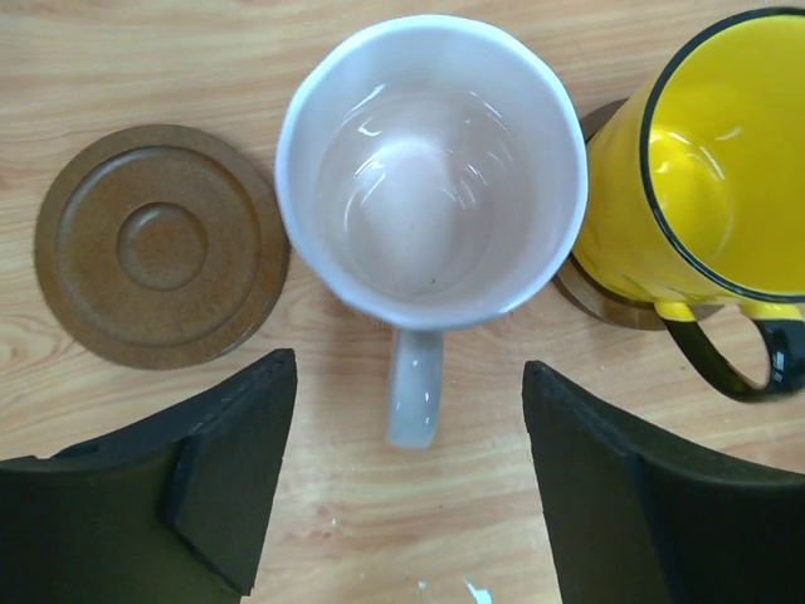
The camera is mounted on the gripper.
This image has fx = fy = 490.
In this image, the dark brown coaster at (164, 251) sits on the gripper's left.
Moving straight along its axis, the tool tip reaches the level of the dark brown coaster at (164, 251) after 8 cm.
